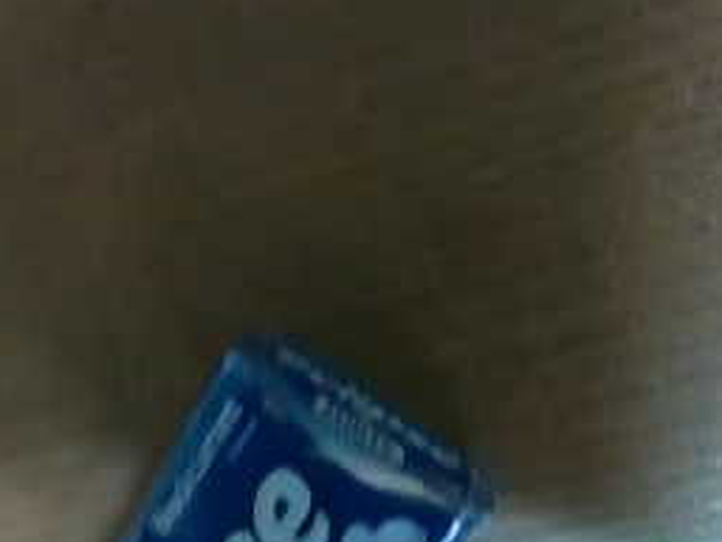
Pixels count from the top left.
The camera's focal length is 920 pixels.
quick q: pixel [167, 328] under 7.6 cm from the cam? (yes/no)
Answer: no
Camera distance of pixel [128, 424]? Measure in centimeters.
Answer: 13.7
Find the depth of pixel [509, 136]. Measure in centimeters.
Answer: 12.8
